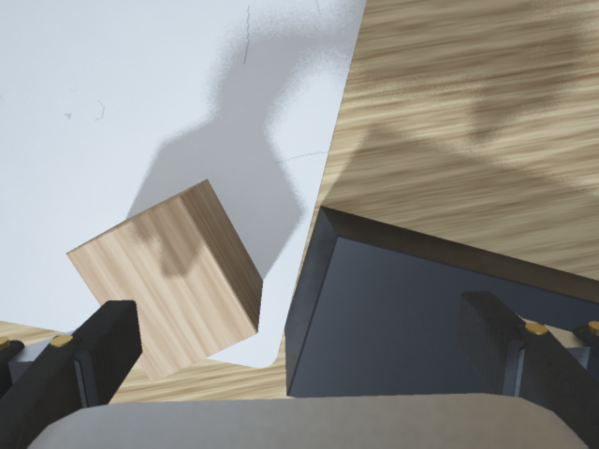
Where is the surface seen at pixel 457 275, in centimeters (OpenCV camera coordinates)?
(5.8, 1.9, 14.7)

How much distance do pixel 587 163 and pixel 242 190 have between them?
6.85 inches

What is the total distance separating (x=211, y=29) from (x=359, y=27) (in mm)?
67

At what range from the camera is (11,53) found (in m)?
0.174

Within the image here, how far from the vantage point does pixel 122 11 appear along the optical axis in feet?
0.566

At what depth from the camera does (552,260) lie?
0.212 m

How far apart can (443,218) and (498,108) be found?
59 millimetres

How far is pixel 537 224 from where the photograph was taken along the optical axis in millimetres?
207

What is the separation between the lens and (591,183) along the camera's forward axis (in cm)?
20.4

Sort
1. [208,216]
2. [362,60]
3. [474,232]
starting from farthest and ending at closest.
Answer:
[474,232]
[362,60]
[208,216]

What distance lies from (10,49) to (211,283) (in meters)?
0.140

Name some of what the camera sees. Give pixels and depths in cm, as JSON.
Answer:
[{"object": "box", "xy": [406, 309], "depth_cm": 14.9}, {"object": "block", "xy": [177, 279], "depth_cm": 14.3}]

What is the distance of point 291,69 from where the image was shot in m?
0.181

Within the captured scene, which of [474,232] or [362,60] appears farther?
[474,232]

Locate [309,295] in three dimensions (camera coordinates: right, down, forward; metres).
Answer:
(0.004, 0.029, 0.163)

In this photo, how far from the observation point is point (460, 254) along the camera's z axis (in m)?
0.171

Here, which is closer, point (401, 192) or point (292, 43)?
point (292, 43)

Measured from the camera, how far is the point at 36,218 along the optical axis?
0.191 meters
